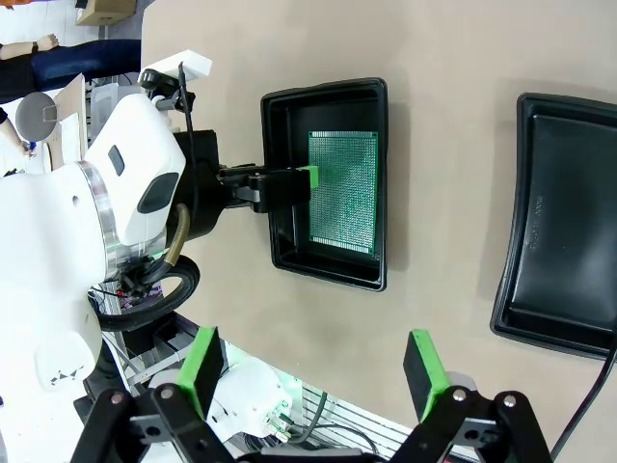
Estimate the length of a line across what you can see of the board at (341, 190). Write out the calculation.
Physical size ~ 12.0 cm
Edges: (341, 131), (341, 248)
Size in pixels = 248 - 131 = 117 px
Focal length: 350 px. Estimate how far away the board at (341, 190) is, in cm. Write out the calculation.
Distance = focal length * physical size / size in pixels = 350 * 12.0 / 117 = 35.9 cm
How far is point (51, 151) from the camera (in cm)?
158.7
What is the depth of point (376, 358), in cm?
37.4
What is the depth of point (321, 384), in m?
0.443
